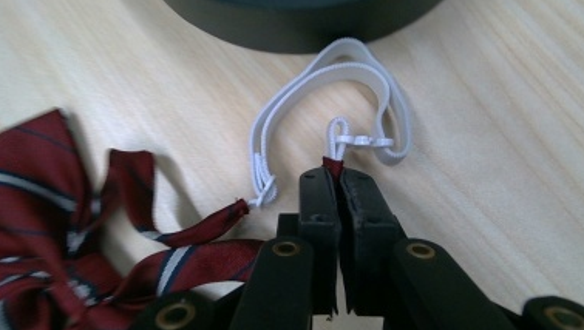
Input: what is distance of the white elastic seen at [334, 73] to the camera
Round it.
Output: 12 cm from the camera.
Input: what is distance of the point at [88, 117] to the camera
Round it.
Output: 13 cm from the camera.
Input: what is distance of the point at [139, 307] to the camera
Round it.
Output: 11 cm from the camera.
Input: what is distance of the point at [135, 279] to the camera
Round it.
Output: 11 cm from the camera.
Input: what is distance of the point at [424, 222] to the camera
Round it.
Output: 11 cm from the camera.
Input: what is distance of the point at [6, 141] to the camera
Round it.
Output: 12 cm from the camera.
